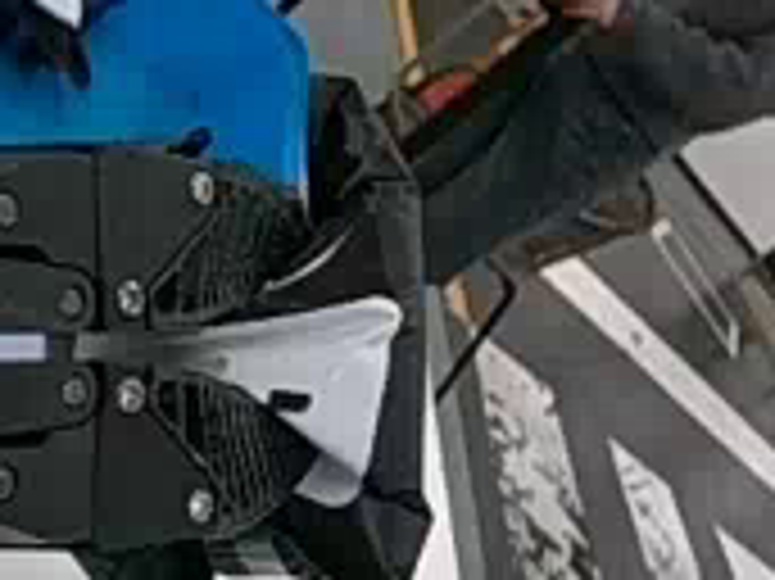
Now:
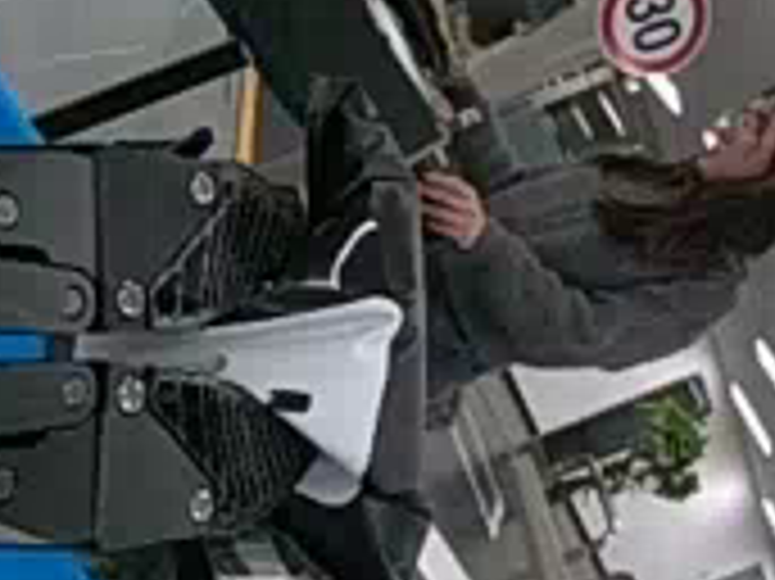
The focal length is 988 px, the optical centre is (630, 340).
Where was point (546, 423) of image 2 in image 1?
[763, 243]
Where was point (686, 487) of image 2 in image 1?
out of view
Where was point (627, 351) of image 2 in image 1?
out of view
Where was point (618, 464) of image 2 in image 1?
out of view
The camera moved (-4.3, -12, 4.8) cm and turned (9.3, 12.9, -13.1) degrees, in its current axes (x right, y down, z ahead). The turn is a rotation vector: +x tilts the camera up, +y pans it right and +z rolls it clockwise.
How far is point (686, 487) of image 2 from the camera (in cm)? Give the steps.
Match in image 1: out of view, so can't triangulate
Estimated depth ≈ 810.7 cm
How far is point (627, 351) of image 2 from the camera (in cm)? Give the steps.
Match in image 1: out of view, so can't triangulate
Estimated depth ≈ 152.1 cm
